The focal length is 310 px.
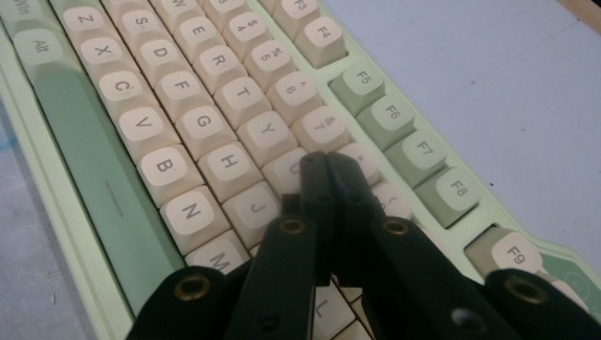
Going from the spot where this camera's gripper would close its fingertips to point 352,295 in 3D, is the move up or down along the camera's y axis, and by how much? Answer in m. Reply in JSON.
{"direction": "down", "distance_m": 0.029}

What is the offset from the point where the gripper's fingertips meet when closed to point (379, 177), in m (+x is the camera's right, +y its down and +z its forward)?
(0.020, -0.004, 0.002)

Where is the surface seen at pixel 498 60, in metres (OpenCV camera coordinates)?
(0.138, -0.076, 0.212)

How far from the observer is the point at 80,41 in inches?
4.74

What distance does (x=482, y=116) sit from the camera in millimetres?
185

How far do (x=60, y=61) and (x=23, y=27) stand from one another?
23mm

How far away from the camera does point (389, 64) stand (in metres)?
0.190

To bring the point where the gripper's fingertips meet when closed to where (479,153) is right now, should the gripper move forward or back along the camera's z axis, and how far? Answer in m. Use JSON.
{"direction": "forward", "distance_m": 0.060}

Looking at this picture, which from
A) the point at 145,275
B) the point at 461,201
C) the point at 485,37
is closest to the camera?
the point at 145,275

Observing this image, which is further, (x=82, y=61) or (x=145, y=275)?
(x=82, y=61)

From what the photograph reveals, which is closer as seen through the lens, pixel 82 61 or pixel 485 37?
pixel 82 61

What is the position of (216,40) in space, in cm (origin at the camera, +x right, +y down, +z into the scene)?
(-3.6, -5.5, 13.1)

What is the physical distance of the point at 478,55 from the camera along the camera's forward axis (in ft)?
0.689

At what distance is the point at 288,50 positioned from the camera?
0.137 meters

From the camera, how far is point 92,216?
0.096 m

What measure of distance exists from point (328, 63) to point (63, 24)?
0.112 metres

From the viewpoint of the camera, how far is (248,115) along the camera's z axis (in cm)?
11.8

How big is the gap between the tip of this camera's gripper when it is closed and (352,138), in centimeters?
2.4

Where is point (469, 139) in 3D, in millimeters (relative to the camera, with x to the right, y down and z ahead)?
(97, -17, 175)

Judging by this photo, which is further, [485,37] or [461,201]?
[485,37]

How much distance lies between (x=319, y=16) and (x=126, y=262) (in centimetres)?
12.4

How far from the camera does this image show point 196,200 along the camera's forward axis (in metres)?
0.101

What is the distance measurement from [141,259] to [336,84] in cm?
9.7

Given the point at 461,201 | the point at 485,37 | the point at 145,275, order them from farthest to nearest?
the point at 485,37 → the point at 461,201 → the point at 145,275

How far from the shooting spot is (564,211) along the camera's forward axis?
165 millimetres

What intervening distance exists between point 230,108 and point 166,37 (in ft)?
0.145
